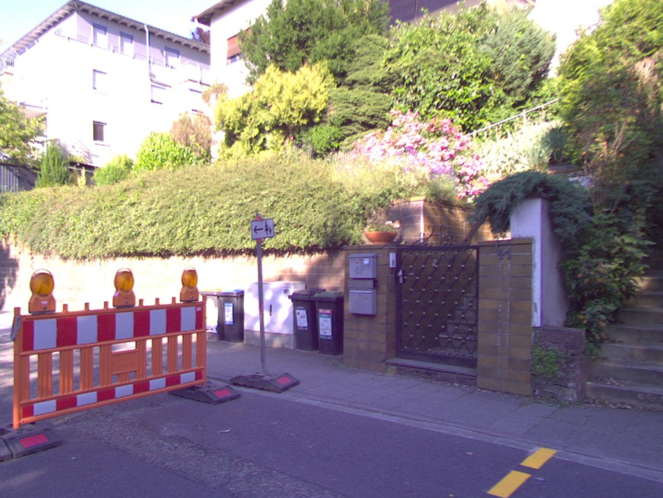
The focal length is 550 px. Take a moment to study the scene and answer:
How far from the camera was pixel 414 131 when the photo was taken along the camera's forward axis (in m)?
10.4

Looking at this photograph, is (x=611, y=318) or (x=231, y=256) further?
(x=231, y=256)

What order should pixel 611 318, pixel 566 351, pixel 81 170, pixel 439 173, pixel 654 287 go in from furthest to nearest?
pixel 81 170 > pixel 439 173 > pixel 654 287 > pixel 611 318 > pixel 566 351

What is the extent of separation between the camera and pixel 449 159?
9900 mm

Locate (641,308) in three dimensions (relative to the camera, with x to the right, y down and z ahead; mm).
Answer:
(3529, 672, 6831)

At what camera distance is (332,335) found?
323 inches

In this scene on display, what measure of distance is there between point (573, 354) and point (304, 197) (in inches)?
181

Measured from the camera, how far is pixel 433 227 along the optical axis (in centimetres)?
820

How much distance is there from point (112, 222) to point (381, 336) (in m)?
7.52

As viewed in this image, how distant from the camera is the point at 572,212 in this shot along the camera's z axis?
6330 millimetres

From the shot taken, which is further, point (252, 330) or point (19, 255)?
point (19, 255)

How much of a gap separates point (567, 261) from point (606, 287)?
22.3 inches

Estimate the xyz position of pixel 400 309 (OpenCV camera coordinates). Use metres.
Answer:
(0.87, 0.76, 7.27)

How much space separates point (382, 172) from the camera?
27.3 ft

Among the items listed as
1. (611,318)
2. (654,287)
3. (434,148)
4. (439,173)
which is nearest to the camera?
(611,318)

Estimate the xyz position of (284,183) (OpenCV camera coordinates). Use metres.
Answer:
(-0.80, -1.07, 9.30)

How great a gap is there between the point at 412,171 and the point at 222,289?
3883mm

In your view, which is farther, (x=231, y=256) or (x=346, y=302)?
(x=231, y=256)

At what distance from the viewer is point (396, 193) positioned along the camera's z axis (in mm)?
8222

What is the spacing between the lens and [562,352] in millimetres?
5872

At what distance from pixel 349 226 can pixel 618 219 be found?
11.4 feet

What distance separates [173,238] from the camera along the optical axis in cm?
1059

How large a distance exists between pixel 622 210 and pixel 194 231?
22.5ft
